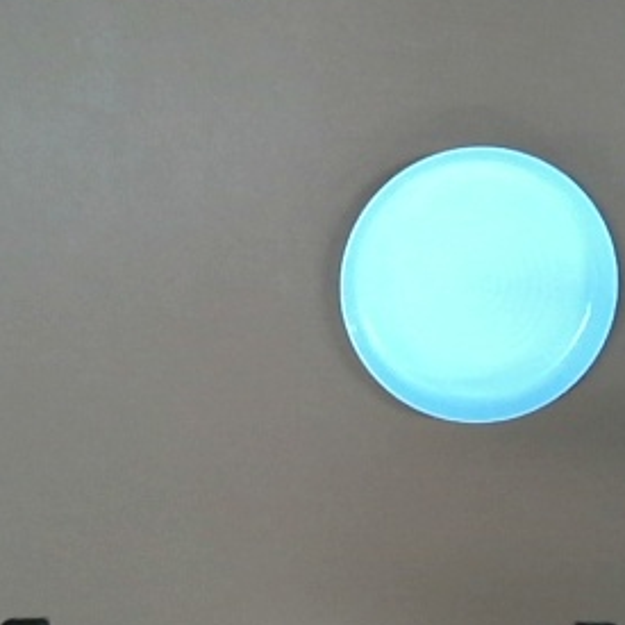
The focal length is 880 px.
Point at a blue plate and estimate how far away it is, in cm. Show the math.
Position in the image: (478, 278)
Opposite edges: (342, 284), (617, 284)
Span in the image = 617 - 342 = 275 px
True span ≈ 18.5 cm
Distance = focal length · true span / span in the image = 880 · 18.5 / 275 = 59.2 cm
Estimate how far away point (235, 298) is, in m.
0.614
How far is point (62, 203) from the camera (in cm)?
60.6
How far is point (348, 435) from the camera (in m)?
0.628
